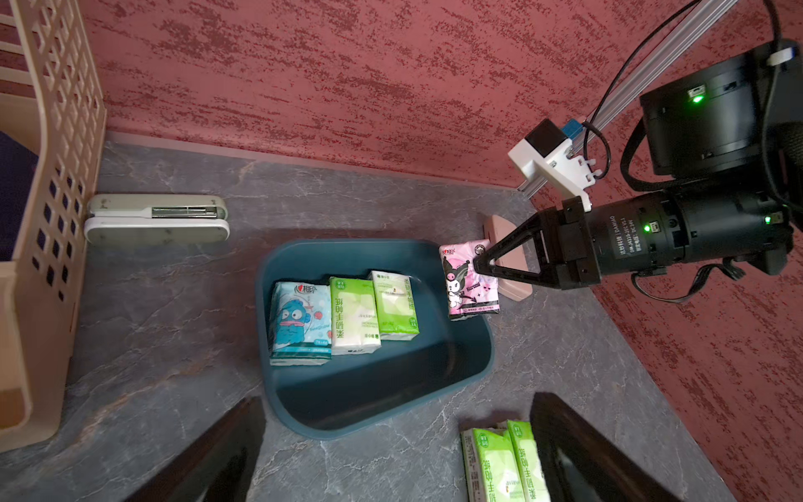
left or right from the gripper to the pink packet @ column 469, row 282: right
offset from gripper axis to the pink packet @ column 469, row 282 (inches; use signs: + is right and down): 3.0, 3.0
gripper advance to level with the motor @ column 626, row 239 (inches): 5.3
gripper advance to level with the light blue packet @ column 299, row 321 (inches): 5.6
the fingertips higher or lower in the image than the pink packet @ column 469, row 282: lower
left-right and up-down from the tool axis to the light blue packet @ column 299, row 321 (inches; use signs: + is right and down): -3.6, 3.4
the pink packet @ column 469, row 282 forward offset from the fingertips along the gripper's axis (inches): 7.4
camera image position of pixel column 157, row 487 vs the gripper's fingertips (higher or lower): lower
